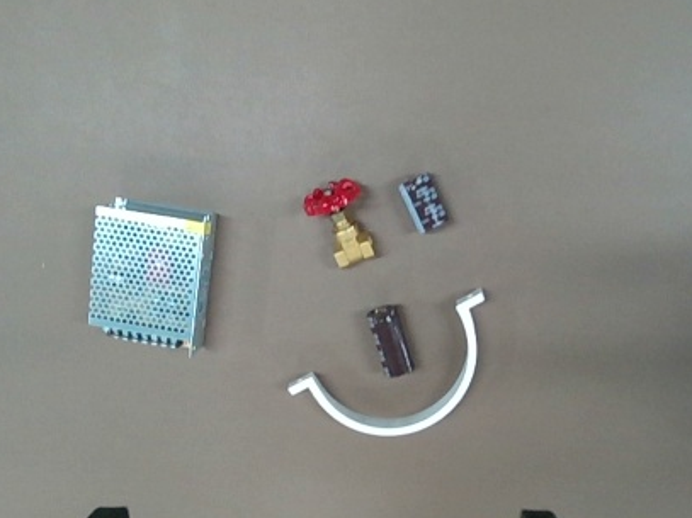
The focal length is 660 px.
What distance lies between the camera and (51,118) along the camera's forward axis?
2.042 ft

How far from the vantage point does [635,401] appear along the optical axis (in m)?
0.598

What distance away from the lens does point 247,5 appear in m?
0.591

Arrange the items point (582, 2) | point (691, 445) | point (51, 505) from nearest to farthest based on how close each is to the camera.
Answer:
1. point (582, 2)
2. point (691, 445)
3. point (51, 505)

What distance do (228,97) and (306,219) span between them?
129 millimetres

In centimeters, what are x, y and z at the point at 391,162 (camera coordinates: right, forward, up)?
(4.1, 59.4, 8.6)

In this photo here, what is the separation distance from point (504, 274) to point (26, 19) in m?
0.490

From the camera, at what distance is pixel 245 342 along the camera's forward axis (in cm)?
63.1

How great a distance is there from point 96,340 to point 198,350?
10.3 cm

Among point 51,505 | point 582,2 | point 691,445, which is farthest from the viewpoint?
point 51,505

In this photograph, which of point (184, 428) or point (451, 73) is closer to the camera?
point (451, 73)

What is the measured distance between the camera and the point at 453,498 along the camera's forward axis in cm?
62.8

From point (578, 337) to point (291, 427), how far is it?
28.6 cm

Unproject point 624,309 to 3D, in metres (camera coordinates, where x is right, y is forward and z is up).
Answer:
(0.254, 0.588, -0.046)

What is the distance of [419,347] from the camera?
0.613m

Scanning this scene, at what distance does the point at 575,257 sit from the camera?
1.927 ft

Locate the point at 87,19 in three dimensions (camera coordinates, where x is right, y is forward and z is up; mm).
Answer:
(-231, 607, 214)

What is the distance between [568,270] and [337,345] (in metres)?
0.223

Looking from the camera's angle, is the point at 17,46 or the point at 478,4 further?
the point at 17,46

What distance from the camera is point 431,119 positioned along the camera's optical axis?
0.586 meters

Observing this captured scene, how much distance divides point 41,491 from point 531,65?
634 millimetres

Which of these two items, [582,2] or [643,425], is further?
[643,425]

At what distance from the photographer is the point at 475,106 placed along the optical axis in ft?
1.904
